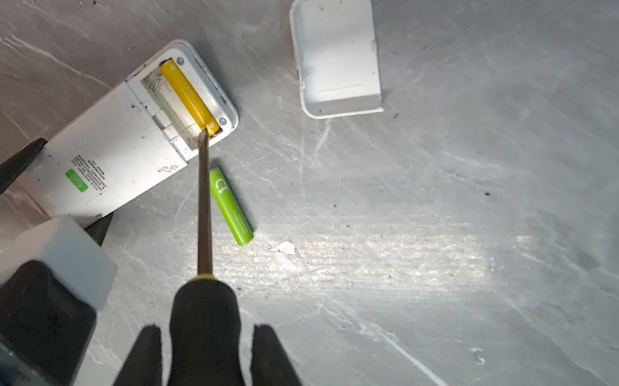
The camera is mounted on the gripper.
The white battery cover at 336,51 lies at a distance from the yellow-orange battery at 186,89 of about seventy-seven millimetres.
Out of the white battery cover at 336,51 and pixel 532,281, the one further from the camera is pixel 532,281.
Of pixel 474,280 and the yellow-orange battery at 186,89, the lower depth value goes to the yellow-orange battery at 186,89.
